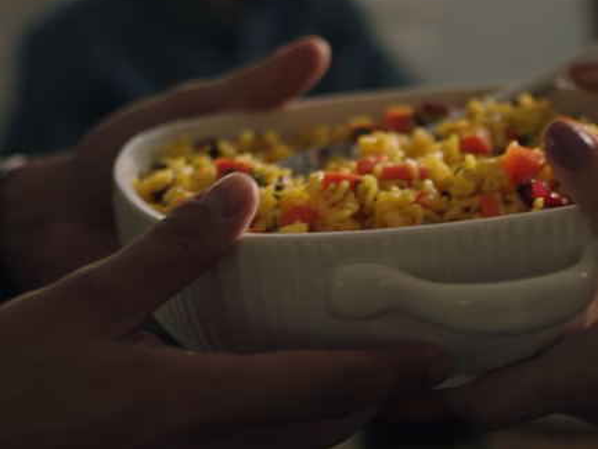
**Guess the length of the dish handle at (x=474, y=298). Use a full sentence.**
The actual length of the dish handle at (x=474, y=298) is close to 101 mm.

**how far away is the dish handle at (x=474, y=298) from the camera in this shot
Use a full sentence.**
The range from the camera to the dish handle at (x=474, y=298) is 440 mm.

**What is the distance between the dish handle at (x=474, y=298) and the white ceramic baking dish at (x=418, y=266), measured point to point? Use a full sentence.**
In the real scene, the dish handle at (x=474, y=298) and the white ceramic baking dish at (x=418, y=266) are separated by 26 mm, point to point.

